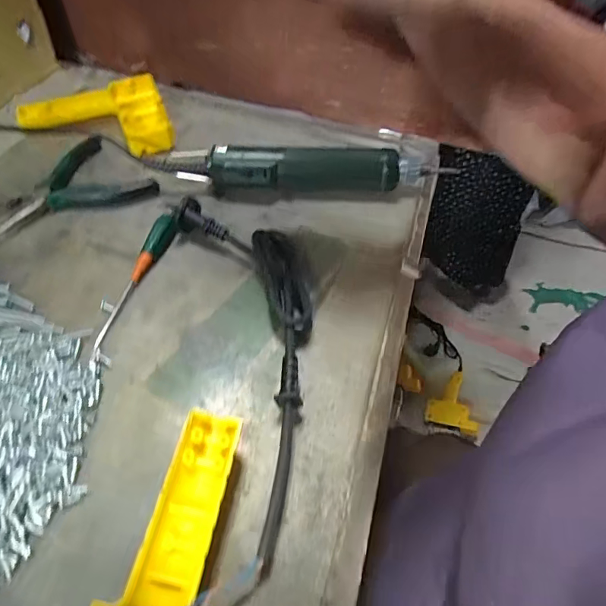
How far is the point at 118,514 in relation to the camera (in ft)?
0.856

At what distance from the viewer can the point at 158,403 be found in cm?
30.3

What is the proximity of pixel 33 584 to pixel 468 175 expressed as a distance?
1138 millimetres

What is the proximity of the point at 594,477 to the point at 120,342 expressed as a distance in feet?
0.968

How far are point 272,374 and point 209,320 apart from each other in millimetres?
70

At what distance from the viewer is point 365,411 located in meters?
0.316

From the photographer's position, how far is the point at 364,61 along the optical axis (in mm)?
479

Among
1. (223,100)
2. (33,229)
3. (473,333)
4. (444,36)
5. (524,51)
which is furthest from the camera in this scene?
(473,333)

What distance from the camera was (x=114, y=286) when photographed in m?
0.366

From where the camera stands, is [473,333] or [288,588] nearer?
[288,588]

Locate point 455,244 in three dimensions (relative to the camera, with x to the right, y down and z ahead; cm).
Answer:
(45.0, -17.2, 132.8)

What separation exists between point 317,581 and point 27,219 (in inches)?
14.57

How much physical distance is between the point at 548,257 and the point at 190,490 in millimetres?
1856

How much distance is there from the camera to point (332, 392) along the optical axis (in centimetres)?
32.2

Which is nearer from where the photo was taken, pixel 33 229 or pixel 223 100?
pixel 33 229

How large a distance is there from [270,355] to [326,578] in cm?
14.5

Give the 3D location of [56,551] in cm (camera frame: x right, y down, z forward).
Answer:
(-13.5, 13.6, 24.7)

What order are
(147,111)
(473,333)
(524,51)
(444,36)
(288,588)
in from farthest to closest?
(473,333), (147,111), (524,51), (444,36), (288,588)

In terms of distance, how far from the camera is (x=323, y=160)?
0.435 metres

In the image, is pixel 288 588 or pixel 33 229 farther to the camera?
pixel 33 229

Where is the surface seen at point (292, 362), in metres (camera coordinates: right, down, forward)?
(-0.007, 0.041, 0.308)

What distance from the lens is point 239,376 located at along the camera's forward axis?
0.322 meters

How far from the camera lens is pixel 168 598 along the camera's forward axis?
8.79 inches
